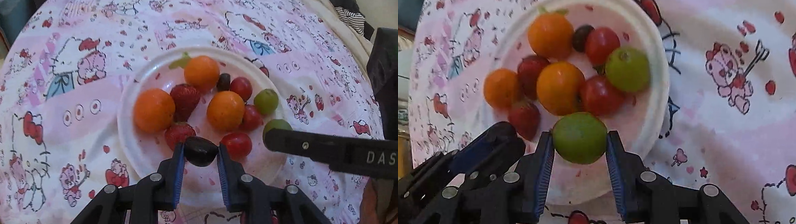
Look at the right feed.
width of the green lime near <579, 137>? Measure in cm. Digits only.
3
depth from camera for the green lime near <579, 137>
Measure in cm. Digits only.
11
